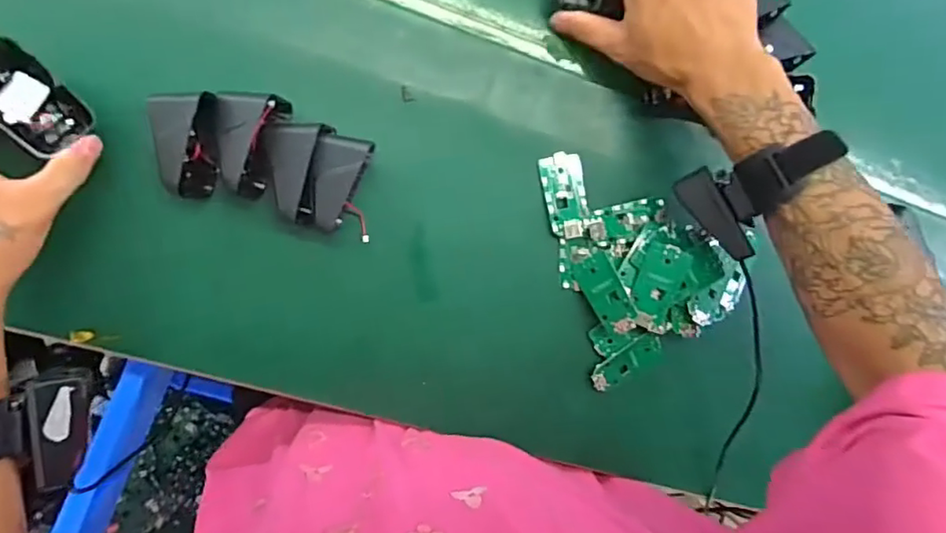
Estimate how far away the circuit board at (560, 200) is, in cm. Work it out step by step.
Endpoints: (556, 152), (573, 238)
Actual span ≈ 6.7 cm
Span in pixels = √((573 - 556)² + (238 - 152)²) = 88 px
Focal length ≈ 570 px
Distance from the camera = focal length × actual span / span in pixels = 570 × 6.7 / 88 = 43.4 cm
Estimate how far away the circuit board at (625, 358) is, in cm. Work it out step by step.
Endpoints: (592, 386), (659, 337)
Actual span ≈ 6.7 cm
Span in pixels = √((659 - 592)² + (386 - 337)²) = 83 px
Distance from the camera = focal length × actual span / span in pixels = 570 × 6.7 / 83 = 46.0 cm
